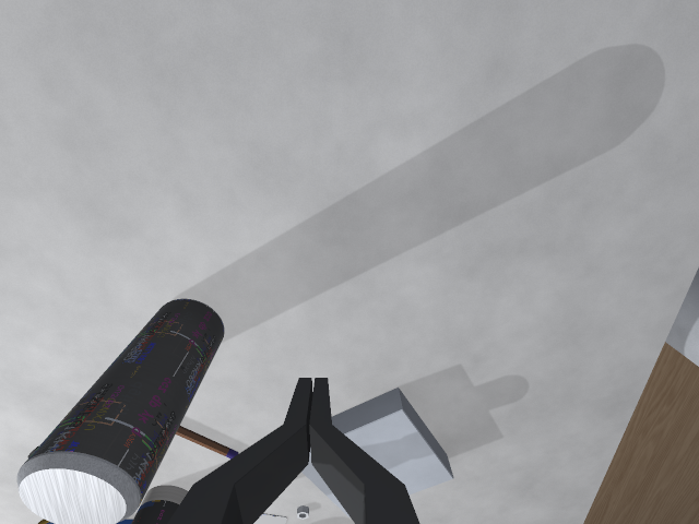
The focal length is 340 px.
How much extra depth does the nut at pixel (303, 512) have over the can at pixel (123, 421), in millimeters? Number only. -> 210
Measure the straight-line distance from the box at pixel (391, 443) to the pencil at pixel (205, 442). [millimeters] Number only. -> 176
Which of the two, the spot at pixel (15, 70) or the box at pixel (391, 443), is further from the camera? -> box at pixel (391, 443)
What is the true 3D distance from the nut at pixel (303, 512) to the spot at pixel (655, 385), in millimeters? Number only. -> 1644
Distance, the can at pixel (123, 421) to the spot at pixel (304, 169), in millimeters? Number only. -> 170
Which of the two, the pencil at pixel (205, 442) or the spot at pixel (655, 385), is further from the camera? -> spot at pixel (655, 385)
